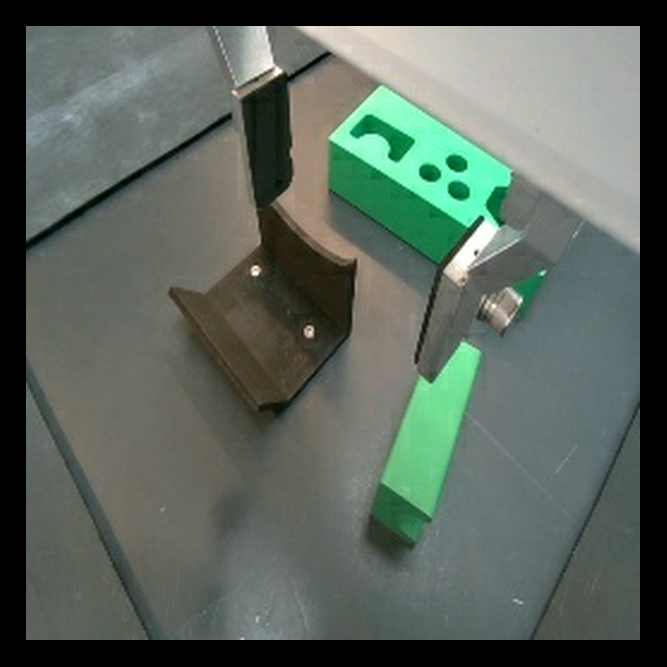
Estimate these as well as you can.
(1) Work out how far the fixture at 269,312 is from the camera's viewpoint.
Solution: 34.5 cm or so.
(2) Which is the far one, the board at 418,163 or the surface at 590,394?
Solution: The board at 418,163, it's more distant.
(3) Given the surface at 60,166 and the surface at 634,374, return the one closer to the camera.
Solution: The surface at 634,374 is closer to the camera.
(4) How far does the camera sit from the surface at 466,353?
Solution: 26.7 cm from the camera.
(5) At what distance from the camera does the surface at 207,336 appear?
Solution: Roughly 29.8 cm from the viewpoint.
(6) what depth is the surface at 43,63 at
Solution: Maybe 38.9 cm.
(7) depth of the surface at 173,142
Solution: That's 44.9 cm.
